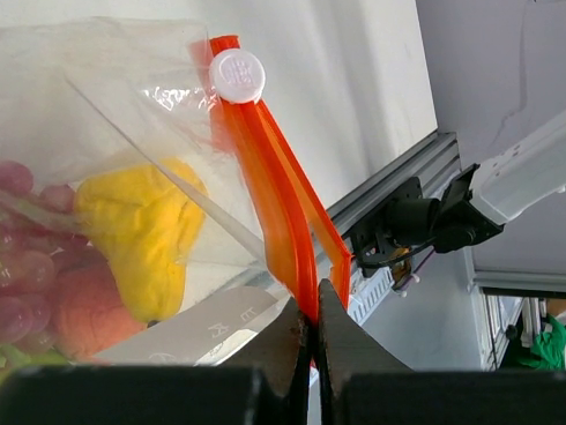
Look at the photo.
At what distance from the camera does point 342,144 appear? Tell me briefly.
It's 53.0 cm away.

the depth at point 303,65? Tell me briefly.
It's roughly 47.8 cm from the lens.

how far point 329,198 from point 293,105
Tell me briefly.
11.0 cm

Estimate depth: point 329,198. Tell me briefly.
Looks like 50.9 cm.

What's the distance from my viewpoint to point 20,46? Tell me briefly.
28.0 cm, roughly.

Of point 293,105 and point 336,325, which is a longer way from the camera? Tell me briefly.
Farther: point 293,105

